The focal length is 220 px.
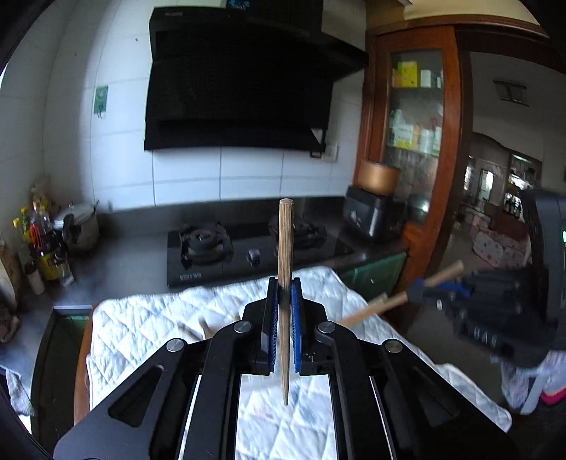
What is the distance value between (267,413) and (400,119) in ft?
4.61

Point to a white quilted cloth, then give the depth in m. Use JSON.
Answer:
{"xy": [152, 318], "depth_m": 0.426}

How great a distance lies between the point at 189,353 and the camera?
66mm

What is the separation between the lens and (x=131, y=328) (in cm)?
37.9

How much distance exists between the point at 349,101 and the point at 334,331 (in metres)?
1.38

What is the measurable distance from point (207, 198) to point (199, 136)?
309mm

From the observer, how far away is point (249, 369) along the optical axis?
0.07m

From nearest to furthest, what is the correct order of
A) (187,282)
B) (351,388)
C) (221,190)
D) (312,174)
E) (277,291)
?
(351,388), (277,291), (187,282), (221,190), (312,174)

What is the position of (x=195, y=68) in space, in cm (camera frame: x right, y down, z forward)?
(-36.7, -65.3, 65.1)

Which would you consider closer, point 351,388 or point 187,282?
point 351,388

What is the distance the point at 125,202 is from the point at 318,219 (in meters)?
1.02

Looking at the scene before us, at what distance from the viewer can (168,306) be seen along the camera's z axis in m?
0.48

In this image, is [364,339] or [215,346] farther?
[364,339]

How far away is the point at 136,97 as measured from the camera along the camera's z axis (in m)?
0.65

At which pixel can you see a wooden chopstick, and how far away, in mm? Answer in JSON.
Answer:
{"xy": [286, 243], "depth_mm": 111}

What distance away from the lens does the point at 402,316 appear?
1.12 meters

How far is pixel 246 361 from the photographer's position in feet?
0.22

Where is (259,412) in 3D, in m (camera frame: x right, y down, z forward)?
(-0.045, 0.311, 0.271)

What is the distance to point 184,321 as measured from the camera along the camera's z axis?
44.3 cm
